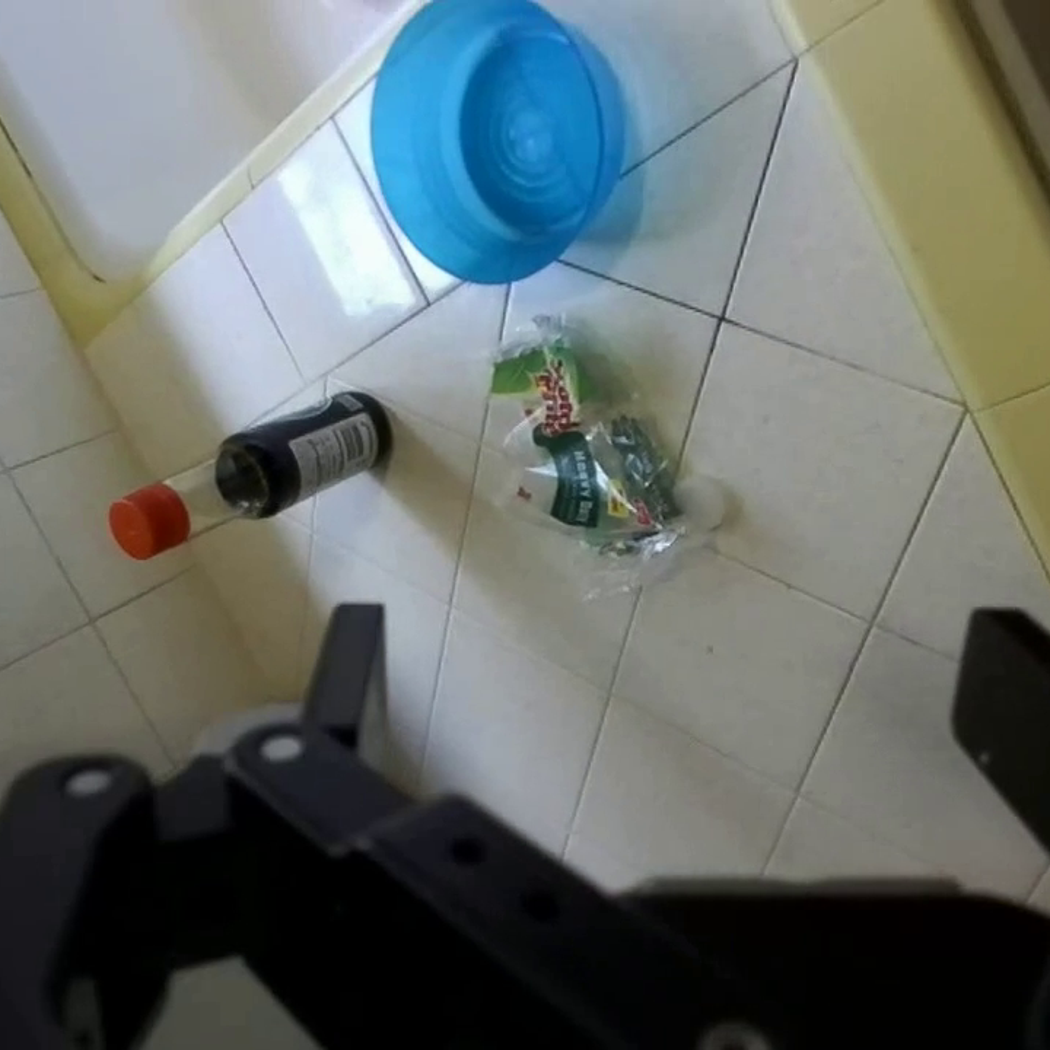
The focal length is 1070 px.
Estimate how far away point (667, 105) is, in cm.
42.5
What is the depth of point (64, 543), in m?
0.689
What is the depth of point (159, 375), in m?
0.672
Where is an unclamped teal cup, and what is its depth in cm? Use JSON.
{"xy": [498, 111], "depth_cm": 46.7}
